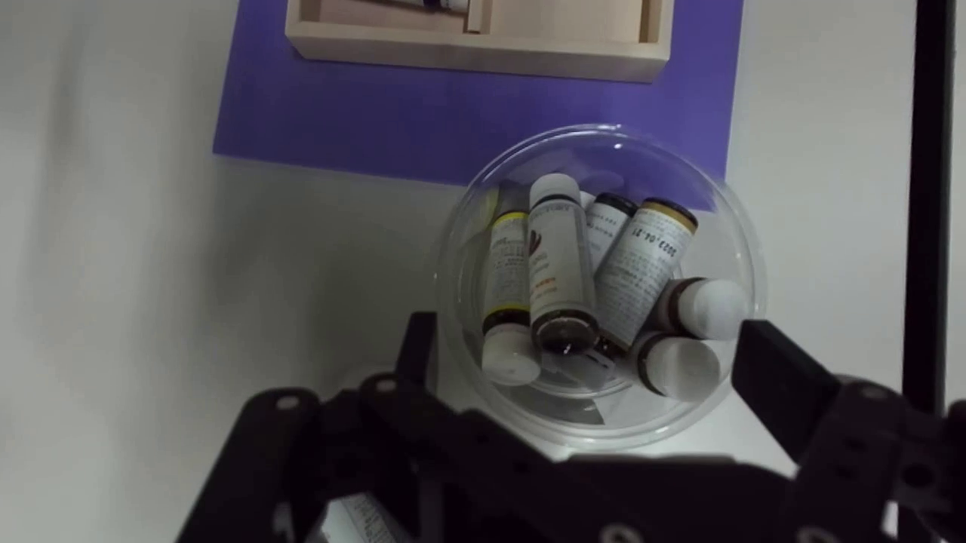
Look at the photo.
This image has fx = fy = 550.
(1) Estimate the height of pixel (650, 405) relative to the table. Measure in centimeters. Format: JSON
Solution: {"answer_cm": 5.5}
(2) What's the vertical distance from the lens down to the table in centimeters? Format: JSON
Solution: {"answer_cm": 27.5}
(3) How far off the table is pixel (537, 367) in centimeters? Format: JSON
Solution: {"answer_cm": 7.2}
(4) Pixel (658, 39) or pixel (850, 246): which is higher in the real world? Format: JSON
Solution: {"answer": "pixel (658, 39)"}
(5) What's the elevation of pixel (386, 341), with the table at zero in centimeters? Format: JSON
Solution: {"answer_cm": 0.0}
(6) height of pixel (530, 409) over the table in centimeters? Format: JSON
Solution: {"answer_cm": 5.6}
